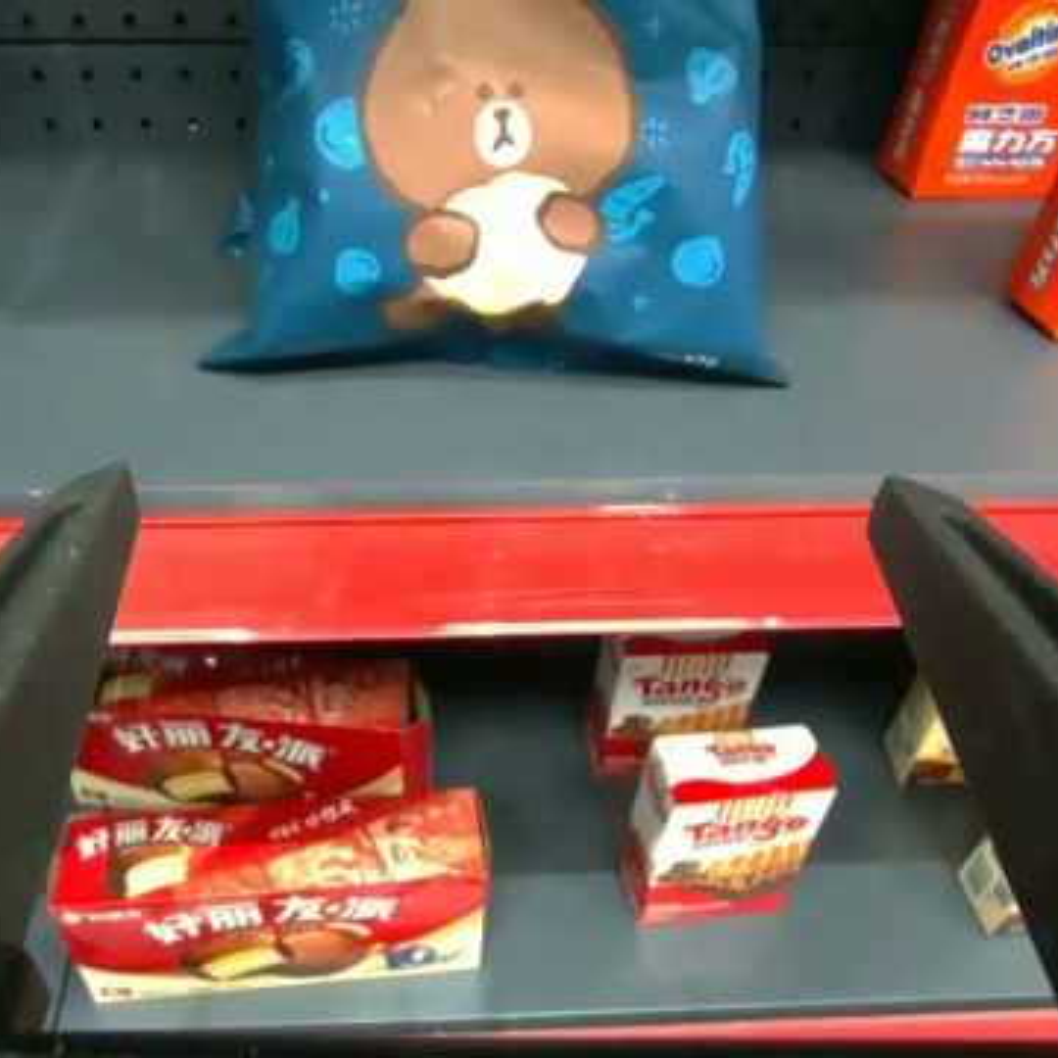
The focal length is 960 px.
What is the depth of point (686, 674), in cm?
63.6
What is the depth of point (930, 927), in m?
0.63
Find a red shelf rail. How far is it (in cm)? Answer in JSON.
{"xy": [371, 574], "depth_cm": 30.2}
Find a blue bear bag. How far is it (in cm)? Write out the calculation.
Position in the image: (495, 218)
Edge pixels: (253, 178), (758, 192)
Apparent size = sqrt((758 - 253)**2 + (192 - 178)**2) = 505 px
Physical size ~ 17.4 cm
Depth = focal length * physical size / apparent size = 960 * 17.4 / 505 = 33.1 cm
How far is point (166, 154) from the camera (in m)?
0.50
